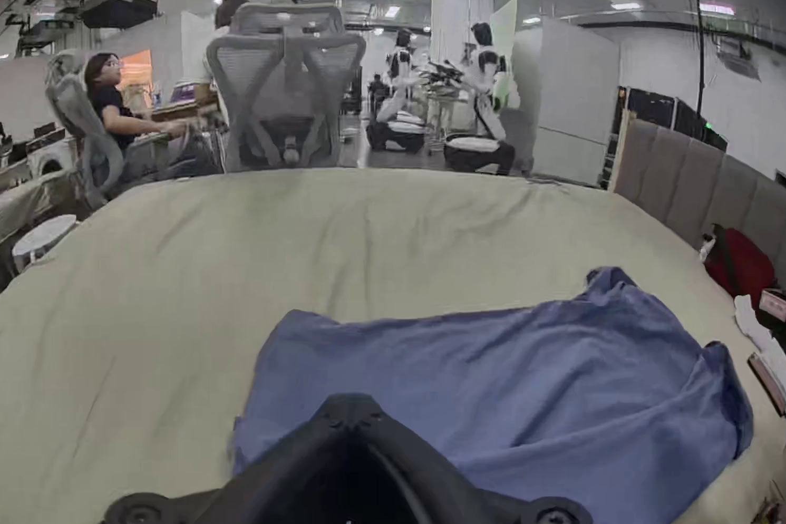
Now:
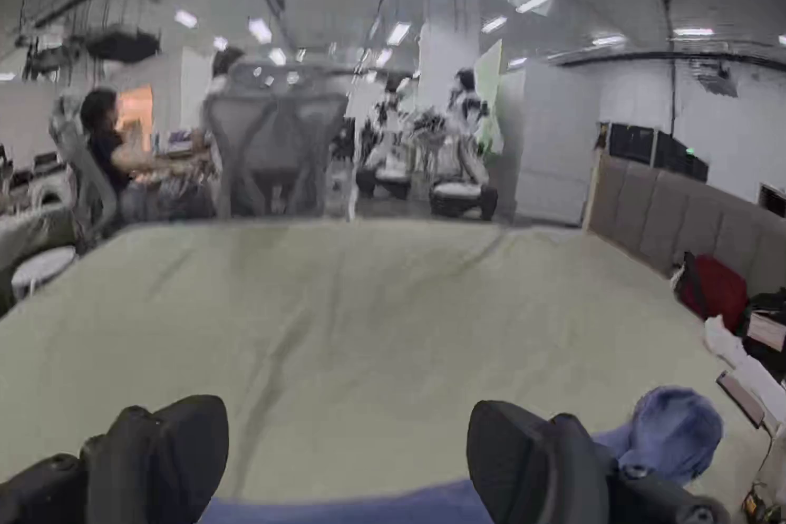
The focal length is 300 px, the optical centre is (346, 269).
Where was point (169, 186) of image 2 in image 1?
[175, 142]
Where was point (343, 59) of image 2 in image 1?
[350, 14]
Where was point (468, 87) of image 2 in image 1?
[483, 42]
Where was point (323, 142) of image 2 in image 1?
[339, 88]
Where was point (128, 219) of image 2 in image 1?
[134, 177]
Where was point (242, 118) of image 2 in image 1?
[251, 64]
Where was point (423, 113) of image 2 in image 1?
[437, 66]
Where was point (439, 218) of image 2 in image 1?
[459, 171]
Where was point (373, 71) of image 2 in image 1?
[380, 27]
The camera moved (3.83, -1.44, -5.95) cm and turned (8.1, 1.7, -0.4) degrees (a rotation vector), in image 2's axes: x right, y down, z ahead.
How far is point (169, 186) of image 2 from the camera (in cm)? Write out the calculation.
In image 1: (175, 142)
Lens distortion: too large to triangulate
Depth ≈ 132.9 cm
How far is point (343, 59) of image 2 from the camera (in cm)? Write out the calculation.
In image 1: (350, 14)
Lens distortion: too large to triangulate
Depth ≈ 606.5 cm
